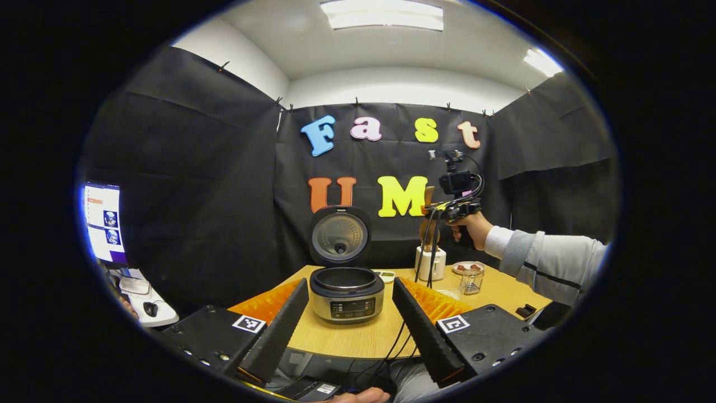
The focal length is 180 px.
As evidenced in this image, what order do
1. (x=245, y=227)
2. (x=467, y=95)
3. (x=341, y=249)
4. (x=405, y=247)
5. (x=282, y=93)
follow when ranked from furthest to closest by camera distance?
(x=282, y=93) → (x=467, y=95) → (x=405, y=247) → (x=245, y=227) → (x=341, y=249)

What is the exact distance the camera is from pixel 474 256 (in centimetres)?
91.9

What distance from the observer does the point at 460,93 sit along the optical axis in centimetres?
120.6

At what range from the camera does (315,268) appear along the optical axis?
945mm

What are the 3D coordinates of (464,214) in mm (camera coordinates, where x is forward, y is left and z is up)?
(321, -222, -22)

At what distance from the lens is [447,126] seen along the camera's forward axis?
1.085 metres

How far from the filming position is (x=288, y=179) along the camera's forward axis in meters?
1.122

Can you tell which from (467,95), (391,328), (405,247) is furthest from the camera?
(467,95)

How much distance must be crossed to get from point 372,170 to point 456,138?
0.690 m

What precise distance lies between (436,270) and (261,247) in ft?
3.199

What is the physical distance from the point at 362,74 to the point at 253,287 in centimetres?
240.8

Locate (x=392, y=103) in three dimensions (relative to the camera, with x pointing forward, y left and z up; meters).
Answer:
(1.145, -0.276, 0.873)

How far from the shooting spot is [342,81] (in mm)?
1493

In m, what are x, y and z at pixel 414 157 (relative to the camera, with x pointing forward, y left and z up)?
(1.091, -0.383, 0.354)

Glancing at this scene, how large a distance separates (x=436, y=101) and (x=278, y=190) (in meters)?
1.486

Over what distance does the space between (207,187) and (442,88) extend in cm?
206.4

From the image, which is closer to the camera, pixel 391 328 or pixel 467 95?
pixel 391 328

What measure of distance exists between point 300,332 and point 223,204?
781 millimetres

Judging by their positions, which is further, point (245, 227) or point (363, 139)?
point (363, 139)

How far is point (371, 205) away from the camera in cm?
108.1

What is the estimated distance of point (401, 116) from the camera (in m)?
1.128

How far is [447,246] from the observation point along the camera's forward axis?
39.71 inches

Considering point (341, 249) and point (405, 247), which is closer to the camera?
point (341, 249)
